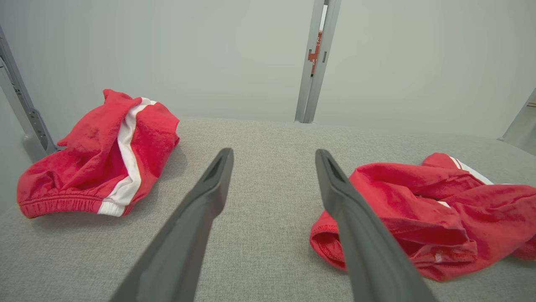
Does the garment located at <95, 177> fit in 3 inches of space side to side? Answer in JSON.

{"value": false}

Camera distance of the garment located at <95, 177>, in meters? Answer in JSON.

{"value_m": 0.214}

